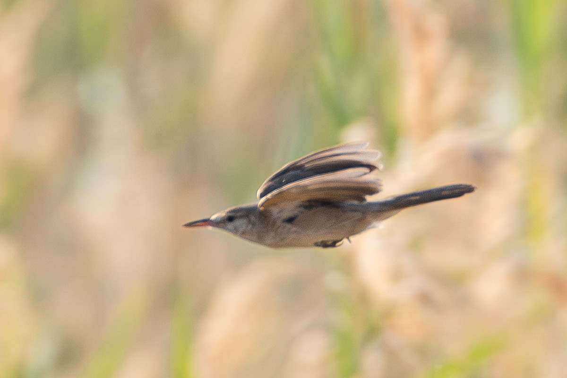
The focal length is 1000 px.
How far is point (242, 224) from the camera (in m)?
0.591
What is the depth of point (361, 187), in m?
0.604
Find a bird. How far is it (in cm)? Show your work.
Position in the image: (321, 201)
Edges: (185, 226), (471, 185)
Apparent size = √((471 - 185)² + (226 - 185)²) = 289 px
Physical size ≈ 17.2 cm
Distance = focal length × physical size / apparent size = 1000 × 17.2 / 289 = 59.5 cm
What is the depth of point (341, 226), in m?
0.608
